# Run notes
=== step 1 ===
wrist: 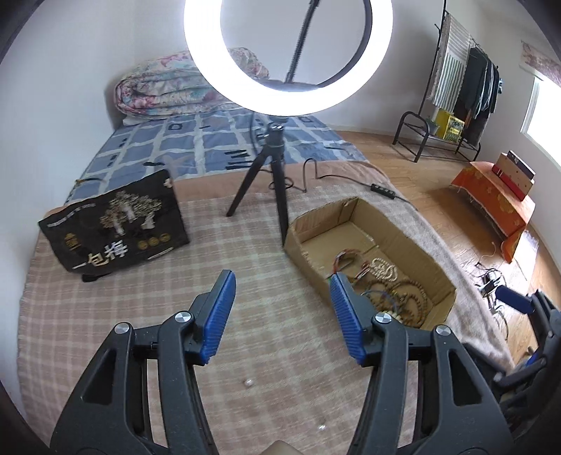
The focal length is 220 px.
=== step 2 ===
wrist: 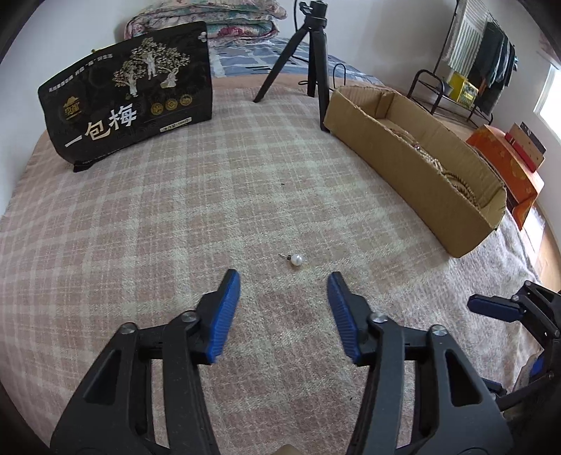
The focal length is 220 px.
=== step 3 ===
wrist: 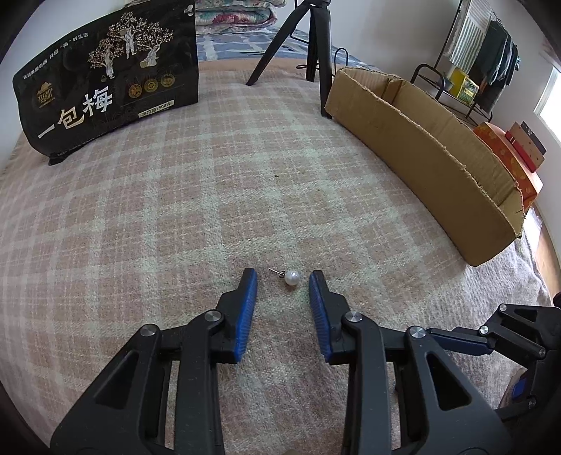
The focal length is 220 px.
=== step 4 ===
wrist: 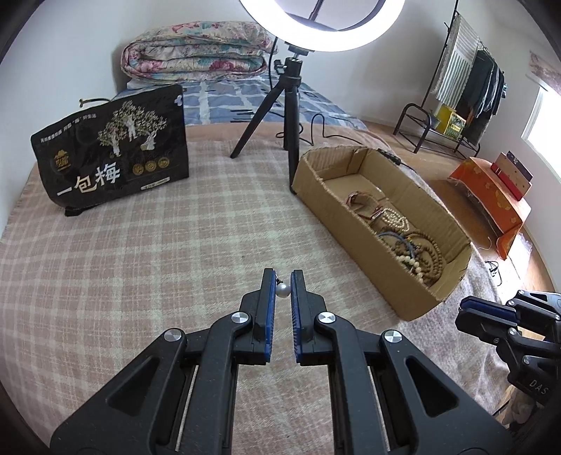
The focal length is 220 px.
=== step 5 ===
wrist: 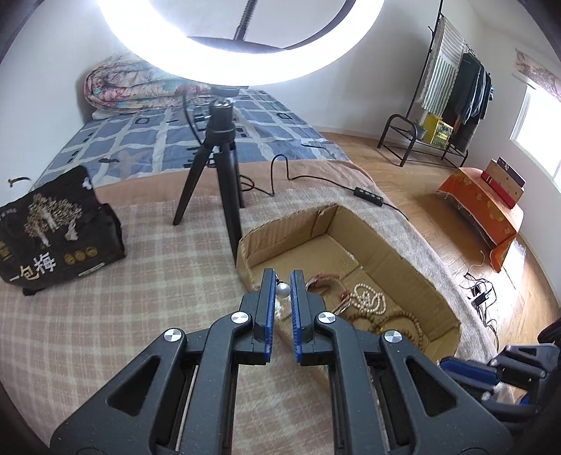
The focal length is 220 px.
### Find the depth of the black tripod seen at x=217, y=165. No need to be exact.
It's 21 cm away.

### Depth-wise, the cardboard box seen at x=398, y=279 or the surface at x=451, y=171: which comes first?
Going with the cardboard box seen at x=398, y=279.

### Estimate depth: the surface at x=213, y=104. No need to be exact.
Looks like 18 cm.

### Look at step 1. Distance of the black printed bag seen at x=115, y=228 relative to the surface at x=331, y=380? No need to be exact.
About 36 cm, straight-line.

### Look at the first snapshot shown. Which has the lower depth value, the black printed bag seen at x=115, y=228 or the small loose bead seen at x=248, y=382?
The small loose bead, I think.

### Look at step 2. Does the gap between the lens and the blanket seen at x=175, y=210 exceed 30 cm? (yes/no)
No

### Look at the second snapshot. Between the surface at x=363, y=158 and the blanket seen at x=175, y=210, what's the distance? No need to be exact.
My estimate is 22 cm.

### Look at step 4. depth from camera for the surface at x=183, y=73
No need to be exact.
It's about 75 cm away.

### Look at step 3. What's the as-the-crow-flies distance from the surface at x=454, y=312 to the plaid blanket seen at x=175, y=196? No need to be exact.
Somewhere around 24 cm.

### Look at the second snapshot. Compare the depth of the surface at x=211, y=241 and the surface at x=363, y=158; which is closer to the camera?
It's the surface at x=211, y=241.

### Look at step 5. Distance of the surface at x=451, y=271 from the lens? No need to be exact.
The camera is 79 cm from the surface at x=451, y=271.

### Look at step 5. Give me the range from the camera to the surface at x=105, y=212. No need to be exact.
It's about 19 cm away.

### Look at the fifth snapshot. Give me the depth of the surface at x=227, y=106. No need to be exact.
I'd estimate 18 cm.

